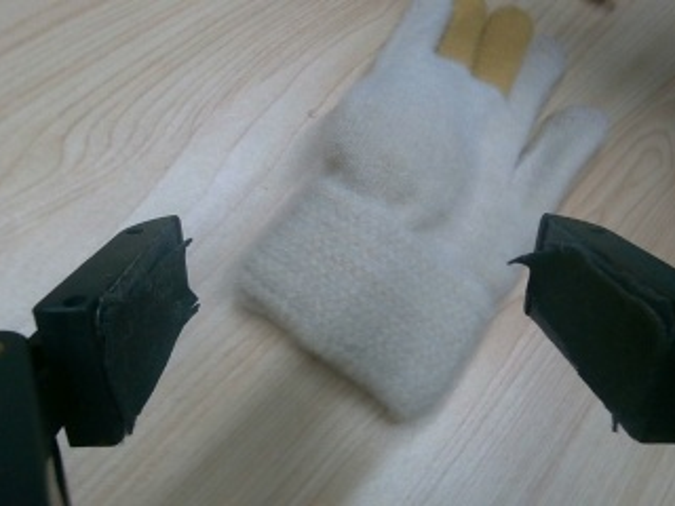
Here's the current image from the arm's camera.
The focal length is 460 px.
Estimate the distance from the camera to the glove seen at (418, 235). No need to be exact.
159 mm
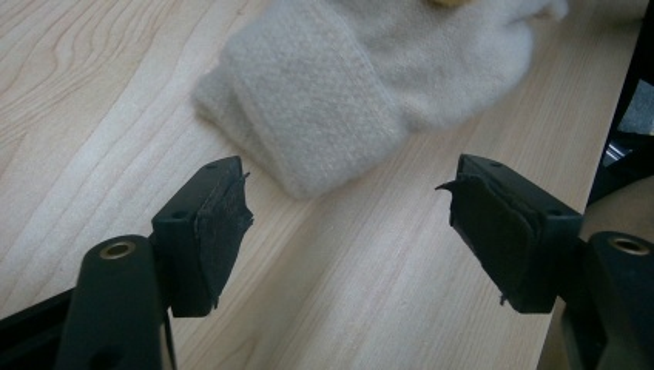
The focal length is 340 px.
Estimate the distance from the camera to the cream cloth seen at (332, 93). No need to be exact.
145 mm
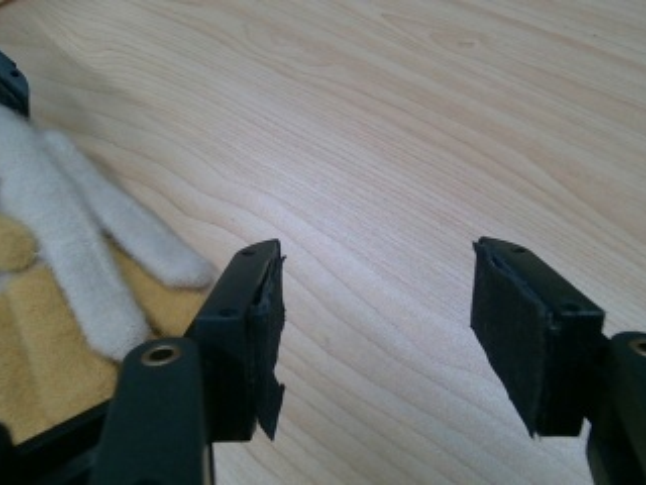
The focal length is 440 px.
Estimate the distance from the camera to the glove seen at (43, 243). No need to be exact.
173 mm
